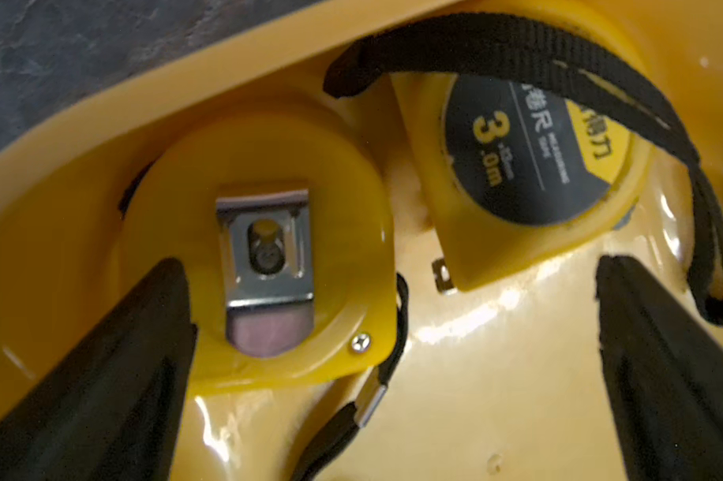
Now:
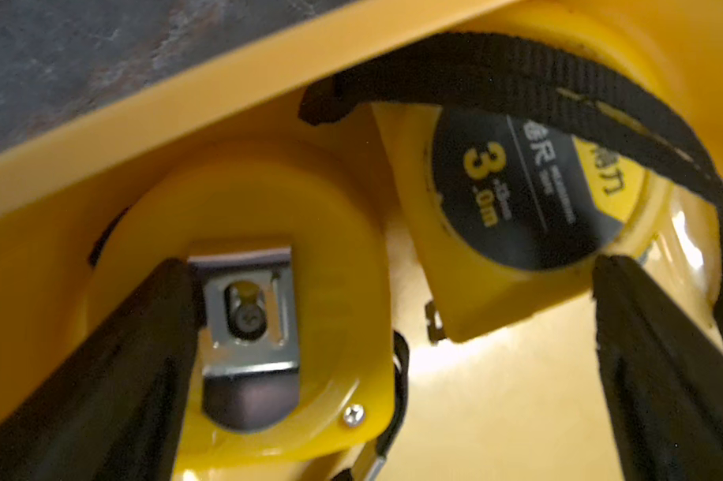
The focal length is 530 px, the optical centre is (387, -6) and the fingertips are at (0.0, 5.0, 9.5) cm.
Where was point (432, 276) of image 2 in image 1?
[442, 228]
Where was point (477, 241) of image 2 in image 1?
[482, 198]
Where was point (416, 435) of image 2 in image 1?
[416, 382]
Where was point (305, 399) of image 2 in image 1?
[319, 327]
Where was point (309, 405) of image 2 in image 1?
[321, 333]
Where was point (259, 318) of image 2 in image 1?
[277, 255]
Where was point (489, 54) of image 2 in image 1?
[498, 30]
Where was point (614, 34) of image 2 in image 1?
[604, 19]
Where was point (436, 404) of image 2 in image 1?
[437, 354]
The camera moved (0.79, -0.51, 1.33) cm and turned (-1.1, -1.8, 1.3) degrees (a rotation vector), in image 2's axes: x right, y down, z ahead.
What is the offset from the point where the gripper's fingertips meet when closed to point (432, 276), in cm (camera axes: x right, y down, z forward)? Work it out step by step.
Same point in image 1: (442, 228)
Lens distortion: small
Corrected for the turn = (442, 228) rotated by (1.1, 1.8, -1.3) degrees = (464, 215)
Parallax in y = 215 − 276 = -61 px
Pixels from centre = 215 − (-6) = 221 px
Depth = (focal length × move down − pixels from centre × move ahead) ÷ parallax = (530 × (-0.51) − 221 × 1.33) ÷ (-61) = (-270.3 − 293.93) ÷ (-61) = -564.23 ÷ (-61) = 9.2 cm
Right of the camera ≈ 0.8 cm
Down from the camera ≈ 4.6 cm
From the fingertips = (right, down, depth) − fingertips = (0.8, 4.6, 9.2) − (0.0, 5.0, 9.5) = (0.8, -0.4, -0.3) cm
Would the fingertips close on that exact spot? yes
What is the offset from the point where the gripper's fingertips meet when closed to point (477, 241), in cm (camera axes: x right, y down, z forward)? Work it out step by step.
Same point in image 1: (482, 198)
Lens distortion: small
Corrected for the turn = (482, 198) rotated by (1.1, 1.8, -1.3) degrees = (503, 185)
Parallax in y = 185 − 241 = -56 px
Pixels from centre = 185 − (-6) = 191 px
Depth = (focal length × move down − pixels from centre × move ahead) ÷ parallax = (530 × (-0.51) − 191 × 1.33) ÷ (-56) = (-270.3 − 254.03) ÷ (-56) = -524.33 ÷ (-56) = 9.4 cm
Right of the camera ≈ 1.6 cm
Down from the camera ≈ 4.1 cm
From the fingertips = (right, down, depth) − fingertips = (1.6, 4.1, 9.4) − (0.0, 5.0, 9.5) = (1.6, -0.9, -0.1) cm
Would the fingertips close on that exact spot? yes
